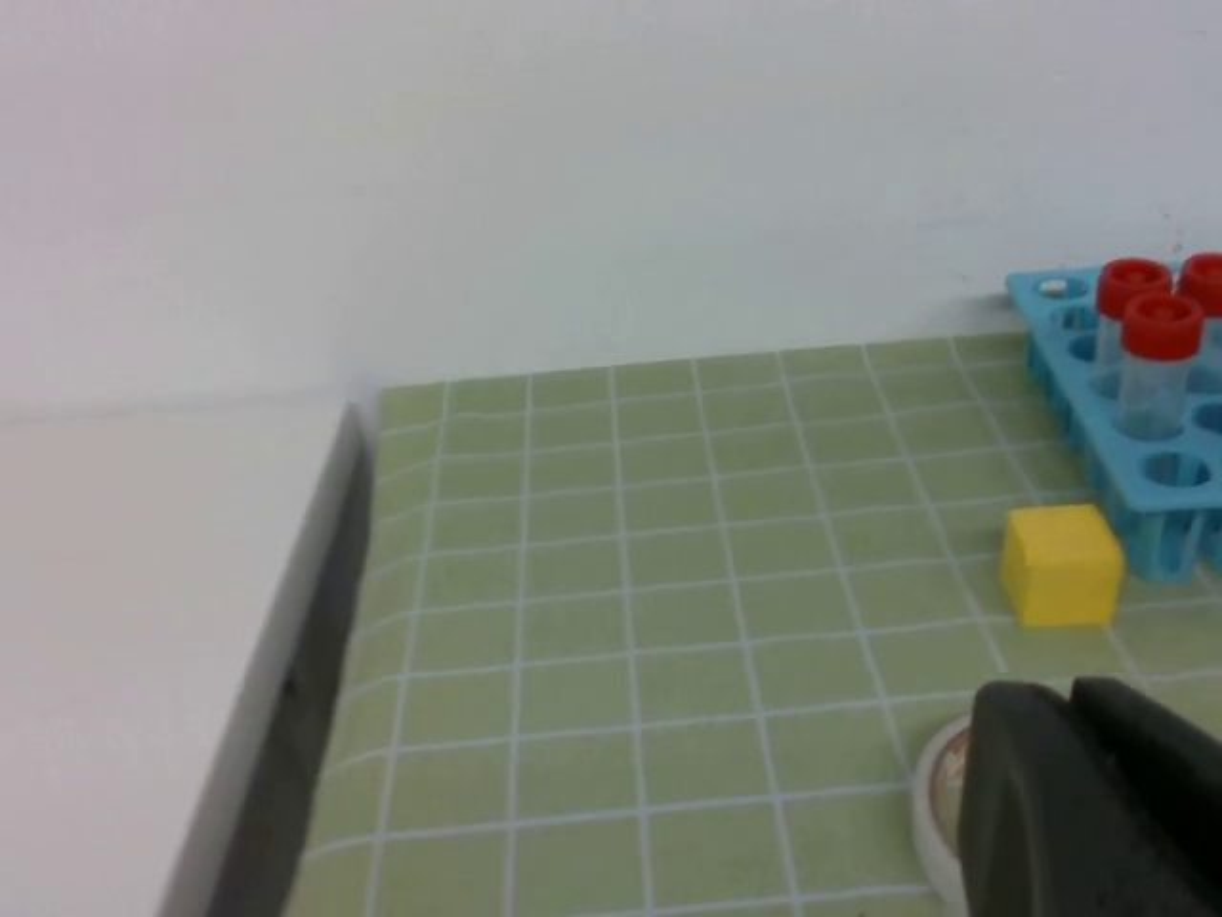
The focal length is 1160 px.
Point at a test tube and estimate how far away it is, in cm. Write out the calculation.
Location: (1159, 339)
Edges: (1144, 440), (1168, 295)
Span in pixels = sqrt((1168 - 1144)**2 + (440 - 295)**2) = 147 px
True span ~ 6.5 cm
Depth = focal length * true span / span in pixels = 1160 * 6.5 / 147 = 51.3 cm
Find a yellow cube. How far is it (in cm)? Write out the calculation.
Location: (1062, 558)
Edges: (1003, 565), (1123, 565)
Span in pixels = 1123 - 1003 = 120 px
True span ~ 4.9 cm
Depth = focal length * true span / span in pixels = 1160 * 4.9 / 120 = 47.4 cm
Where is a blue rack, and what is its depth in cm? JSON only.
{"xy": [1159, 488], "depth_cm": 48.4}
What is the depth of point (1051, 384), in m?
0.631
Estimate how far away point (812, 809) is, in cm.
43.0
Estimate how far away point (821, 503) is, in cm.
58.7
